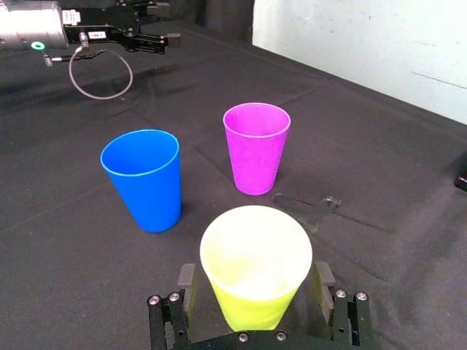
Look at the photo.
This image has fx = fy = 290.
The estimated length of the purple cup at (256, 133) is 9.6 cm.
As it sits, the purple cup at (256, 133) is 8.2 cm tall.
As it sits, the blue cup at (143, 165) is 8.2 cm tall.
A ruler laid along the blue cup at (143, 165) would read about 9.2 cm.
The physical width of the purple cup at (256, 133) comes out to 5.2 cm.
